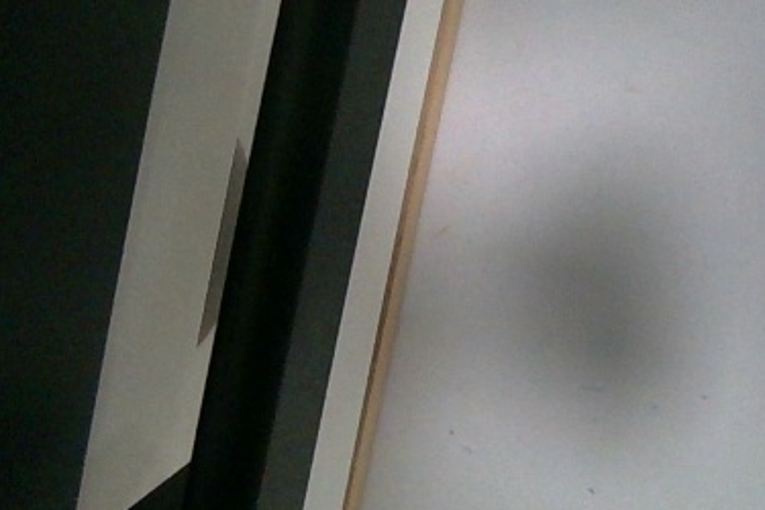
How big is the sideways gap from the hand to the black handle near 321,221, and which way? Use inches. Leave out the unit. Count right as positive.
-0.9
